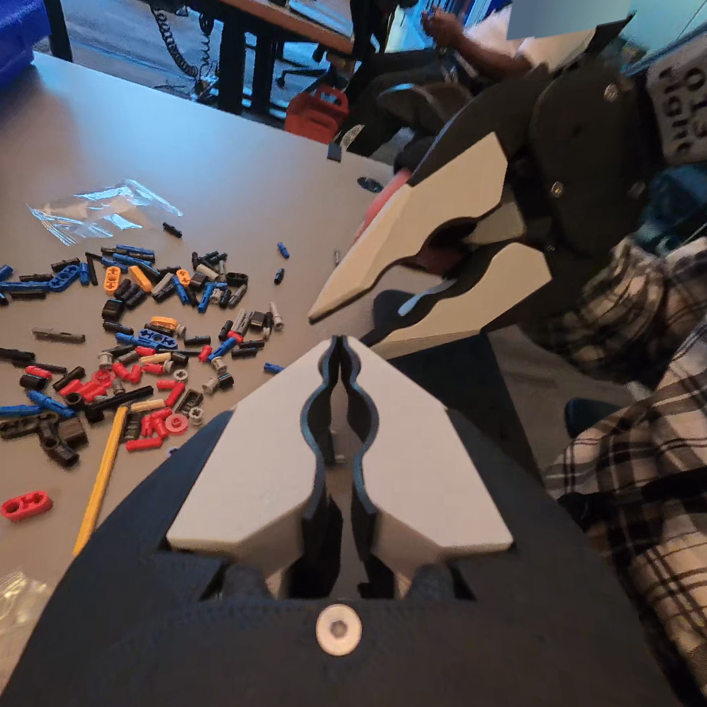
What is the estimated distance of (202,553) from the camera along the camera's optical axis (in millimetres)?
60

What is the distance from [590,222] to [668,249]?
249.9 cm

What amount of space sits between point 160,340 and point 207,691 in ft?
0.695

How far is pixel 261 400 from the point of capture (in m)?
0.097

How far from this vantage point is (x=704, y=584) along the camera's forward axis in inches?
6.15

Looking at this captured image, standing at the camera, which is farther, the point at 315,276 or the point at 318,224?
the point at 318,224

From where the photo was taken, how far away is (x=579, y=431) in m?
0.438

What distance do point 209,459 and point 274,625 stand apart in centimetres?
4.0

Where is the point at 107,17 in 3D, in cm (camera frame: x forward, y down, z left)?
(250.3, -220.6, 163.7)

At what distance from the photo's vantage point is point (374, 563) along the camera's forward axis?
0.177 m

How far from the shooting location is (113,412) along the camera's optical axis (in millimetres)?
184

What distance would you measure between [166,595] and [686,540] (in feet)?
0.734

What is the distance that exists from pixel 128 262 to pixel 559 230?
260mm

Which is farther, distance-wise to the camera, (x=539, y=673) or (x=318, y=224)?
(x=318, y=224)

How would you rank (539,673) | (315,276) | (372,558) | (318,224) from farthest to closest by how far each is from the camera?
(318,224) → (315,276) → (372,558) → (539,673)

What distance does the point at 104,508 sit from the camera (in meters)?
0.155

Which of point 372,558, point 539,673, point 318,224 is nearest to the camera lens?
point 539,673

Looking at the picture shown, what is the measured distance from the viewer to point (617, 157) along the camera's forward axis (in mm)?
164

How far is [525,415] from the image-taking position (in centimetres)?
138.3

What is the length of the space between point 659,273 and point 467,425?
33.1cm

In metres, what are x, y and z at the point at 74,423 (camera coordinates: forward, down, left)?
(0.167, 0.034, 0.134)

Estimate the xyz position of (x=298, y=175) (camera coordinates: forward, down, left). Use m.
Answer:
(0.418, -0.197, 0.063)
